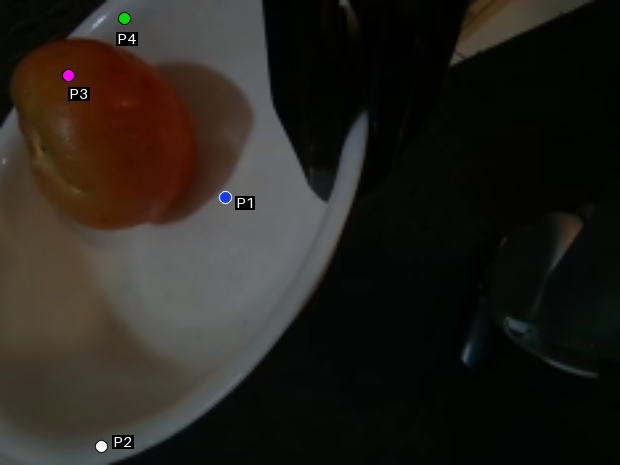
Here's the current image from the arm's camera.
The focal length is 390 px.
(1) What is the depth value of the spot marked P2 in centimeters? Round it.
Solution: 9 centimetres
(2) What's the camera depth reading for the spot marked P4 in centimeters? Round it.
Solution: 14 centimetres
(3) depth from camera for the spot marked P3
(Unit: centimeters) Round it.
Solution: 13 centimetres
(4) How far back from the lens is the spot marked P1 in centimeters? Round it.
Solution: 14 centimetres
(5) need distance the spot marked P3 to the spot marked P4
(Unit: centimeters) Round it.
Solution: 4 centimetres
